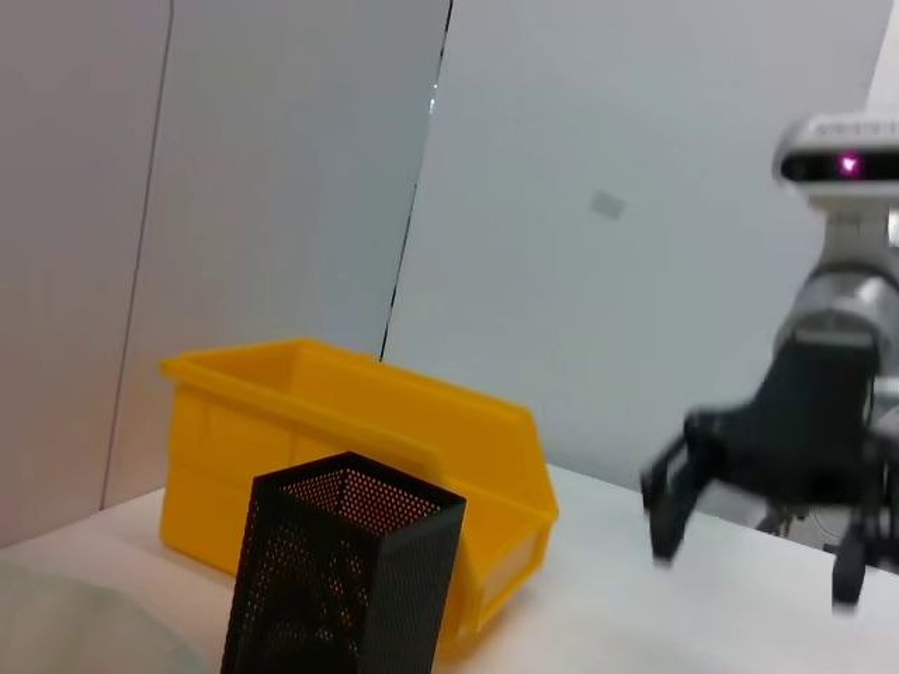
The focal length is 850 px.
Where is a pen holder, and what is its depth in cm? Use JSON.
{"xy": [347, 555], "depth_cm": 34.6}
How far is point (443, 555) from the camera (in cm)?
38.8
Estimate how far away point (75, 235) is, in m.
0.474
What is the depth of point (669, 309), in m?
0.818
